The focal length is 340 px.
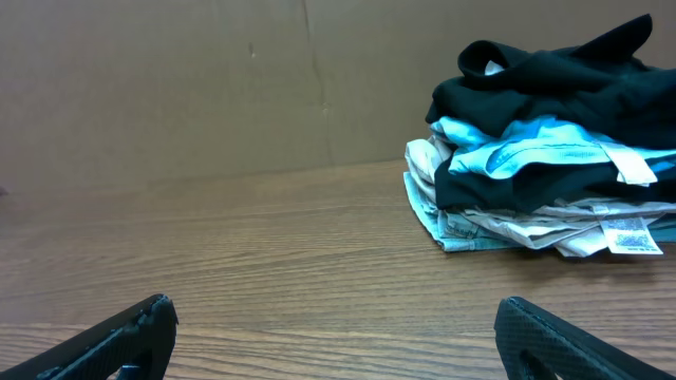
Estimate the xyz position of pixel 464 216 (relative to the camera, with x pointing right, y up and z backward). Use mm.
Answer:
(136, -30, -359)

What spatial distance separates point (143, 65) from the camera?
0.595m

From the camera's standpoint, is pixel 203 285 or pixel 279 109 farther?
pixel 279 109

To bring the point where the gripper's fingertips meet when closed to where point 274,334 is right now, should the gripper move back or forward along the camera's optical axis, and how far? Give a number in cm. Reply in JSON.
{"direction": "forward", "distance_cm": 22.6}

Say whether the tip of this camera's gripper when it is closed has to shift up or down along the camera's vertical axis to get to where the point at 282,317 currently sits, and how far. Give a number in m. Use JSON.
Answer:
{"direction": "down", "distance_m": 0.093}

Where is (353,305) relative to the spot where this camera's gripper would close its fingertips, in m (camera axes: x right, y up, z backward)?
(0.018, -0.081, -0.242)

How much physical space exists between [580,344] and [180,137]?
703 mm

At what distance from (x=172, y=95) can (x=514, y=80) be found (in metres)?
0.554

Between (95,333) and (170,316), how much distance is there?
27 mm

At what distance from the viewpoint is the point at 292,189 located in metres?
0.593

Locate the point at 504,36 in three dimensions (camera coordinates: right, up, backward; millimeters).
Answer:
(250, 224, -500)

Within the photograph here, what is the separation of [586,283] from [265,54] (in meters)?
0.522

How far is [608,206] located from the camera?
0.981 feet

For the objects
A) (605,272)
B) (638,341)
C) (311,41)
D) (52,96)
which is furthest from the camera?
(52,96)

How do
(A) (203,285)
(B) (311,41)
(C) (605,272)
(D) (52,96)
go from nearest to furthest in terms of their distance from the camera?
(C) (605,272), (A) (203,285), (B) (311,41), (D) (52,96)

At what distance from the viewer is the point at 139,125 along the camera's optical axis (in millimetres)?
660

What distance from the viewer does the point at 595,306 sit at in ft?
0.947

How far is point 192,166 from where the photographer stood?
27.29 inches

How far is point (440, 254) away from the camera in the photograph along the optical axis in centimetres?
37.9

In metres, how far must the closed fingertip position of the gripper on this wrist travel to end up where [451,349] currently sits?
0.227

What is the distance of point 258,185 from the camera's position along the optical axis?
2.071 ft

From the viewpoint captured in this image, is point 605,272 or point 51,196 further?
point 51,196

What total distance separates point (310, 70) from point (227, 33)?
143 millimetres

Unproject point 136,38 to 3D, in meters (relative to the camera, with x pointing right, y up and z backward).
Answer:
(-0.333, 0.252, -0.571)

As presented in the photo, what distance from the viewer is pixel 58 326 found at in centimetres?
37.9

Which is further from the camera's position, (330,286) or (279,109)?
(279,109)

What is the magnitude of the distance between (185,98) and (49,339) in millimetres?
413
